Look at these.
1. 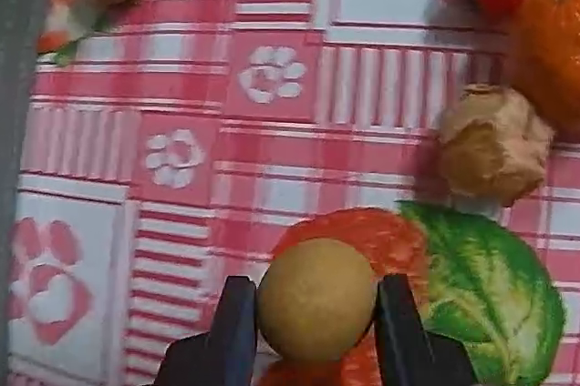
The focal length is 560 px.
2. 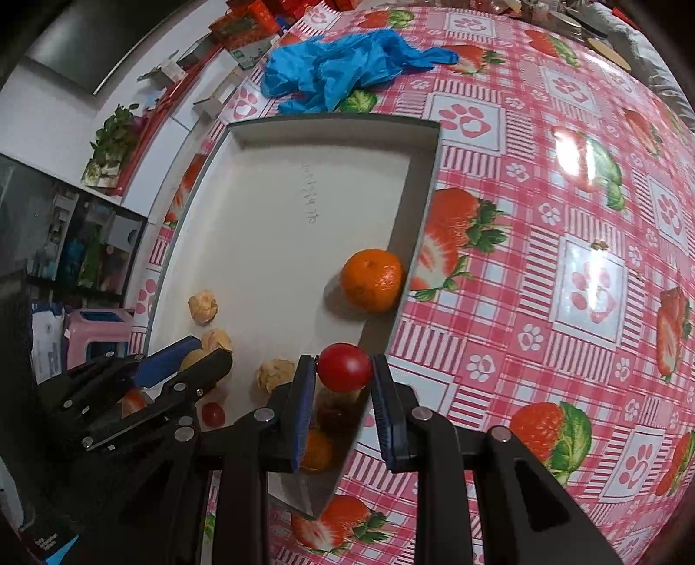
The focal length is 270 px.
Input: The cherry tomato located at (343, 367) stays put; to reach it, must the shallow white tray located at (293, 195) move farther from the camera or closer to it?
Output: Closer
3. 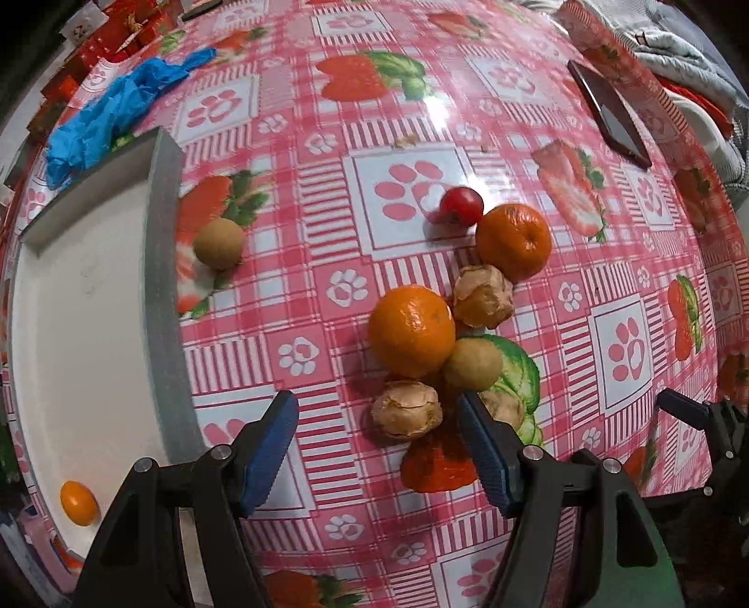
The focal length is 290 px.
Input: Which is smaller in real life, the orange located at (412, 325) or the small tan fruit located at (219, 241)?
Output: The small tan fruit
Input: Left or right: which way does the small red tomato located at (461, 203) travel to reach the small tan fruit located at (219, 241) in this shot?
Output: Left
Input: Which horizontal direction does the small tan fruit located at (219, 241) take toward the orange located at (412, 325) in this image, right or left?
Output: Right
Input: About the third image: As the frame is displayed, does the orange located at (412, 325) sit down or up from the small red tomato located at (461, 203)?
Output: Down
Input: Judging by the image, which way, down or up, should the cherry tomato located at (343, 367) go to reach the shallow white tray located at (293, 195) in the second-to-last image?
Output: Up
